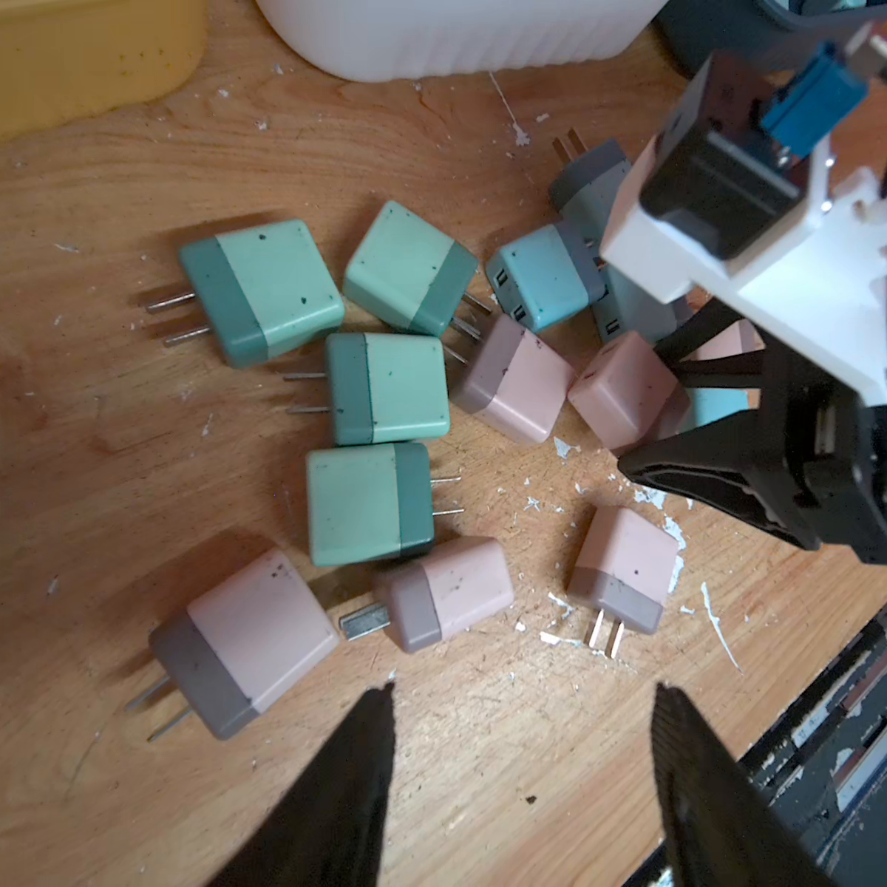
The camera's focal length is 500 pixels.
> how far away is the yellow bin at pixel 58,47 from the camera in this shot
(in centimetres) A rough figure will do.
approximately 15 cm
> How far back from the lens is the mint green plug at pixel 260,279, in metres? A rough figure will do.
approximately 0.18 m
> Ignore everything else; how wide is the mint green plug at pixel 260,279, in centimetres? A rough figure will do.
approximately 4 cm
